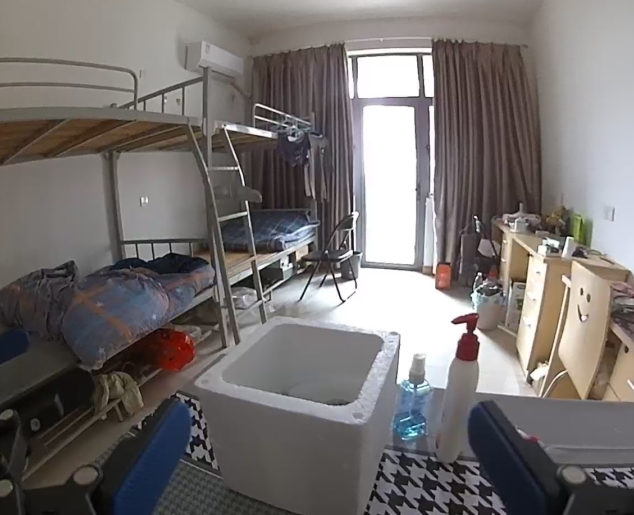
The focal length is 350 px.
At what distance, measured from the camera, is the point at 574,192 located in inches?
85.04

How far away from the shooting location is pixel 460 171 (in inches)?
131.74

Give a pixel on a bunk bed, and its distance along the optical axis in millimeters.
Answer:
(89,136), 1499 millimeters

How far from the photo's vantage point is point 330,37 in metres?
3.491

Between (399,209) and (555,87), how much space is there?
222.8 centimetres

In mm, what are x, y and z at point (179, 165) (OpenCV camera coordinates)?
(-1313, -913, 3057)

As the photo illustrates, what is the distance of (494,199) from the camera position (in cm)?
329.8

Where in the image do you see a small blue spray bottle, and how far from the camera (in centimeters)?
(414, 400), 40.2 centimeters

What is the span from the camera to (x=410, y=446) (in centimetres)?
39.7

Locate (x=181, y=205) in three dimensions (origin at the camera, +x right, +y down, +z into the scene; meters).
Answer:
(-1.301, -0.527, 3.122)

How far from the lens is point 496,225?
2.879 m

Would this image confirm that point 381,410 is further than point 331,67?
No

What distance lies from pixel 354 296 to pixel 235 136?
68.28 inches

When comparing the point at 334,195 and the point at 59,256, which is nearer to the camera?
the point at 59,256

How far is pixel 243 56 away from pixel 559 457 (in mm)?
4635

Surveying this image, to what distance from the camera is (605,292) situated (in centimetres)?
76.6

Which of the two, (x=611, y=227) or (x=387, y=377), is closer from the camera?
(x=387, y=377)

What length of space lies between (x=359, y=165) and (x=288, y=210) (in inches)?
38.07

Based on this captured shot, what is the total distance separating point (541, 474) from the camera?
5.9 cm
